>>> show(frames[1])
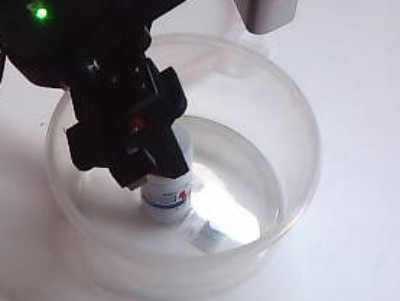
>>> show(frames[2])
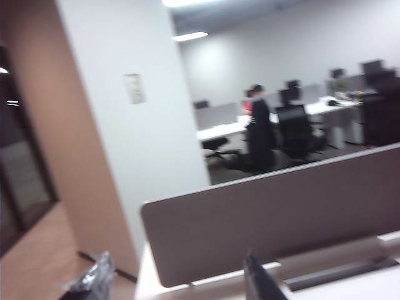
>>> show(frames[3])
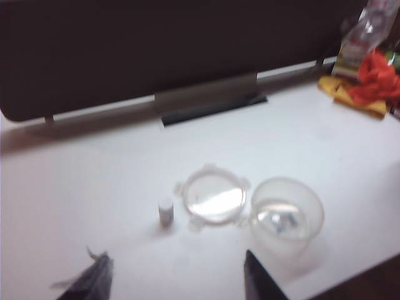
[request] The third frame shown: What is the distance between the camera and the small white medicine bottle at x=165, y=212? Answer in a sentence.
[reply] The image puts the small white medicine bottle at x=165, y=212 at a depth of 24.1 inches.
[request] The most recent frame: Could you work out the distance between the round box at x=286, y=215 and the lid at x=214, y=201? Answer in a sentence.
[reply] The straight-line distance between the round box at x=286, y=215 and the lid at x=214, y=201 is 7.0 inches.
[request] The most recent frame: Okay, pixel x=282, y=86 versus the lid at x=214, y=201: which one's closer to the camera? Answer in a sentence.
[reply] Weighing pixel x=282, y=86 against the lid at x=214, y=201 for camera distance, the nearer is the lid at x=214, y=201.
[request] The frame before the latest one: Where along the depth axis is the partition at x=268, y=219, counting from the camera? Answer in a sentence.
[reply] Relative to the camera, the partition at x=268, y=219 sits at a depth of 37.4 inches.
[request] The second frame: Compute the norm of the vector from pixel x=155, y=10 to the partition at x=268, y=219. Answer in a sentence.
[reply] The distance of pixel x=155, y=10 from the partition at x=268, y=219 is about 78.7 inches.
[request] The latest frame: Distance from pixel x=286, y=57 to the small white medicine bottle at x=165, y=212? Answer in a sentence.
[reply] The distance separating the small white medicine bottle at x=165, y=212 and pixel x=286, y=57 is roughly 29.2 inches.
